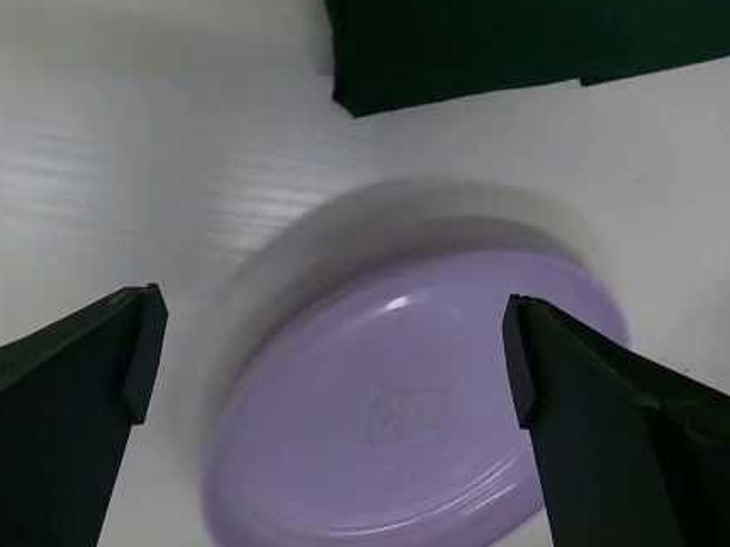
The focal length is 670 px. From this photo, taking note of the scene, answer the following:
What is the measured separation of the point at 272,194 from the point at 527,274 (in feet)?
0.358

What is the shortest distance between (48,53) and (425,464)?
0.249 metres

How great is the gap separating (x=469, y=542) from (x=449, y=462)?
0.049 metres

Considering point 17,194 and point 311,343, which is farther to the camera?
point 311,343

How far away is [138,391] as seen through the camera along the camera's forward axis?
0.476 feet

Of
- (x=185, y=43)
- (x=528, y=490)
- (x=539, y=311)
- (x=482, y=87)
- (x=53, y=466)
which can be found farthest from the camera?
(x=528, y=490)

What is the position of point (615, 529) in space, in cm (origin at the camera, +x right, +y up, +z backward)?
(3.5, -3.5, -9.4)

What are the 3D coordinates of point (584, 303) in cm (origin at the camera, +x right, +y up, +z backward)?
(9.4, -1.2, -28.6)

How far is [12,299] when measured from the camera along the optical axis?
21.4cm

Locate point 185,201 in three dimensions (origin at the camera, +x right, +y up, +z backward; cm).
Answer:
(-5.8, 2.4, -21.6)

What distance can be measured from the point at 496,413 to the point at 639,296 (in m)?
0.090

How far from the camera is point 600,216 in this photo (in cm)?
28.7

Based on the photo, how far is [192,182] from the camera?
213mm

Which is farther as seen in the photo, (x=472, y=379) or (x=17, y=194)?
(x=472, y=379)

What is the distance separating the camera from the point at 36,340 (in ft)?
0.362

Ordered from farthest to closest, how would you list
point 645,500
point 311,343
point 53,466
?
point 311,343
point 53,466
point 645,500

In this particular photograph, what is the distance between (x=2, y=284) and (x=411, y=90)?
14.4 cm

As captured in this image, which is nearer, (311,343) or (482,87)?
(482,87)

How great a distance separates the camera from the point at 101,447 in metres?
0.124

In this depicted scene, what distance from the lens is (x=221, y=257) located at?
0.233 meters

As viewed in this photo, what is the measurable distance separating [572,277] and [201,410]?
15.9cm

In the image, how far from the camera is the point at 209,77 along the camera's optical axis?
19.6 centimetres

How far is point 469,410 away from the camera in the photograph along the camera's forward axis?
32.3 cm
